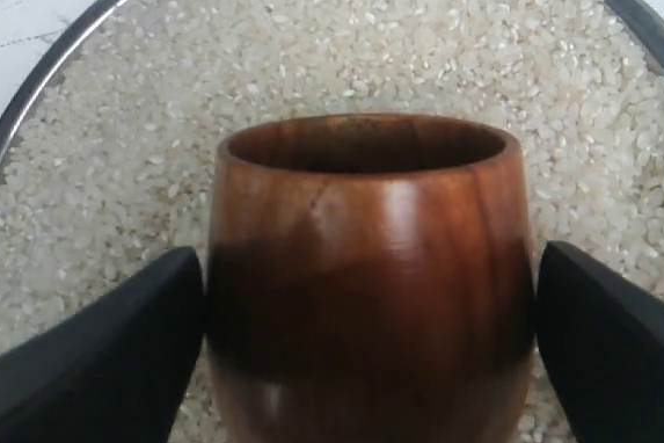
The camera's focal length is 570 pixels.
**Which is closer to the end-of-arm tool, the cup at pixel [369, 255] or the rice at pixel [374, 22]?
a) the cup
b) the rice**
a) the cup

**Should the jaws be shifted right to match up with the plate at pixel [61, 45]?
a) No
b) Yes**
a) No

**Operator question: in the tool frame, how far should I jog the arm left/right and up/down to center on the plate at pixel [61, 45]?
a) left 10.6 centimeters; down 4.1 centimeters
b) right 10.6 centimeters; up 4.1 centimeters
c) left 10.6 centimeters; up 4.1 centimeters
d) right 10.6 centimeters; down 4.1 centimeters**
c) left 10.6 centimeters; up 4.1 centimeters

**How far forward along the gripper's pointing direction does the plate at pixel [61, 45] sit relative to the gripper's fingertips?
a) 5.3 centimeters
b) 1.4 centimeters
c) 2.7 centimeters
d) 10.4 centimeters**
d) 10.4 centimeters

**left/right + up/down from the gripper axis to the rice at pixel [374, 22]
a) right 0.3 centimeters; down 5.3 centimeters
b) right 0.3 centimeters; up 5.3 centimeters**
b) right 0.3 centimeters; up 5.3 centimeters

